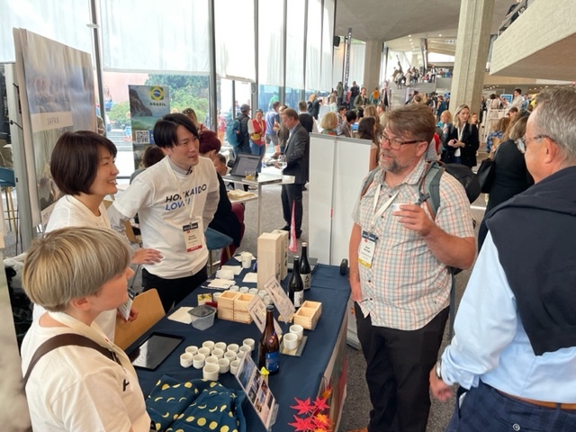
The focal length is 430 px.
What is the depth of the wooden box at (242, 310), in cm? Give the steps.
Endpoints: (244, 293), (242, 323)
Actual size ≈ 14.9 cm
Size in the image = √((244 - 242)² + (323 - 293)²) = 30 px
Depth = focal length × actual size / size in the image = 430 × 14.9 / 30 = 213.6 cm
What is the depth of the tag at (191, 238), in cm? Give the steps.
Endpoints: (191, 221), (197, 250)
Actual size ≈ 15.5 cm
Size in the image = √((197 - 191)² + (250 - 221)²) = 30 px
Depth = focal length × actual size / size in the image = 430 × 15.5 / 30 = 222.2 cm
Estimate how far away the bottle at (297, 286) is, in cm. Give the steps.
Endpoints: (296, 256), (296, 309)
Actual size ≈ 28.5 cm
Size in the image = 309 - 256 = 53 px
Depth = focal length × actual size / size in the image = 430 × 28.5 / 53 = 231.2 cm
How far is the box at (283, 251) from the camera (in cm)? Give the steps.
Endpoints: (275, 229), (284, 278)
Actual size ≈ 31.9 cm
Size in the image = √((284 - 275)² + (278 - 229)²) = 50 px
Depth = focal length × actual size / size in the image = 430 × 31.9 / 50 = 274.3 cm
